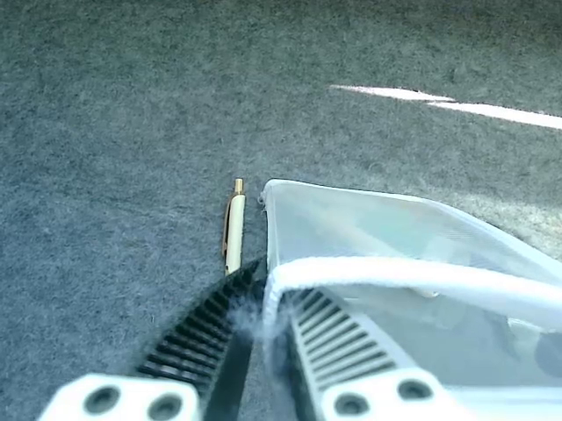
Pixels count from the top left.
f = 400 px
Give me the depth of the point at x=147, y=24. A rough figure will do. About 32 centimeters from the camera.
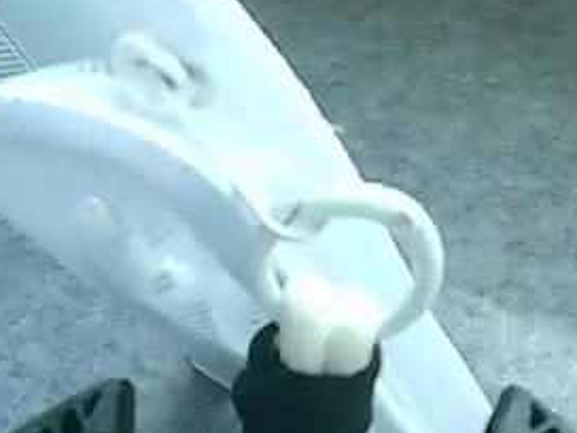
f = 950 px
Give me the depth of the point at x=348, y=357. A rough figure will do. About 13 centimeters from the camera.
